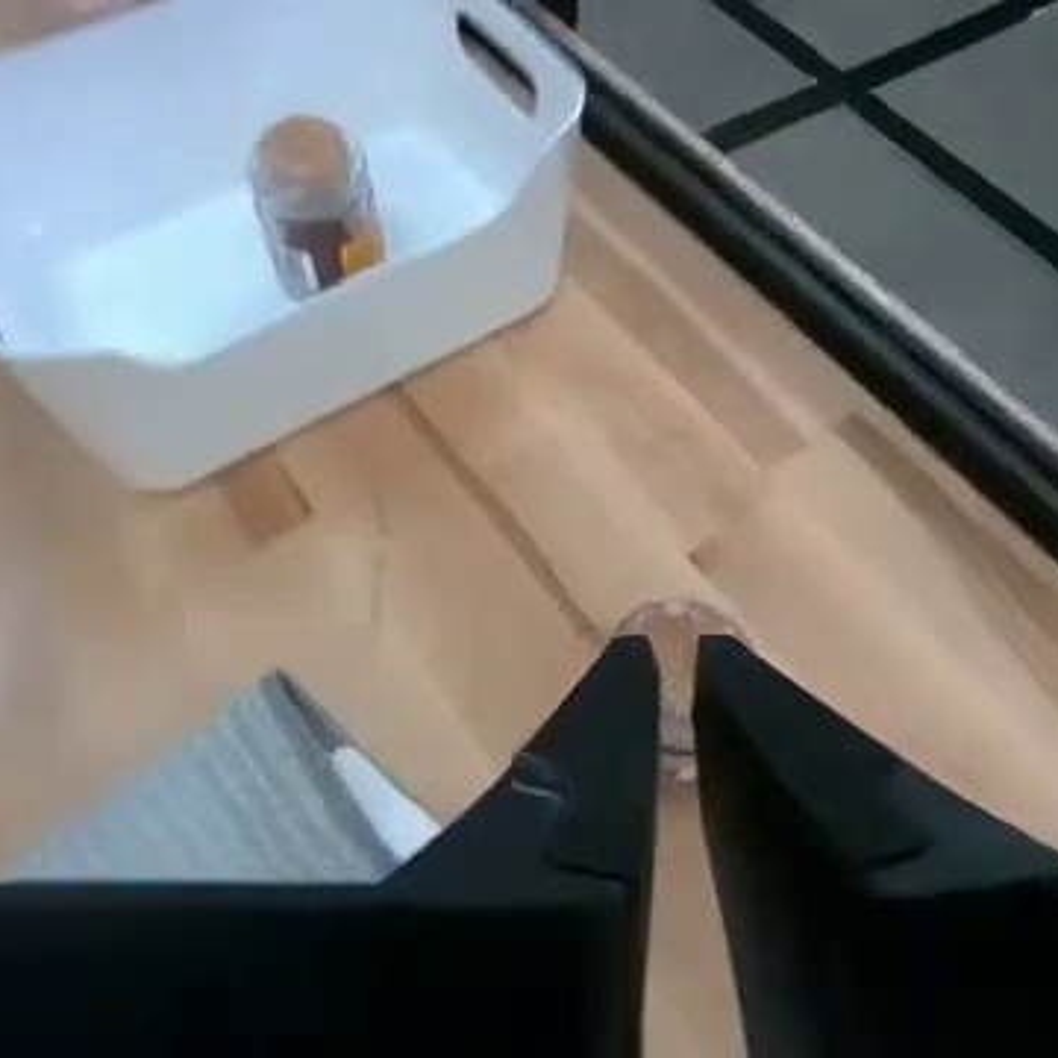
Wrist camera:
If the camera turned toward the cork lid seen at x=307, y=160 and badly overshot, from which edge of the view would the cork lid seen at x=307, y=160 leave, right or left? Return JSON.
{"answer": "right"}

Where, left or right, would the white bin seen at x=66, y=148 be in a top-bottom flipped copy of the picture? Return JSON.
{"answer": "left"}

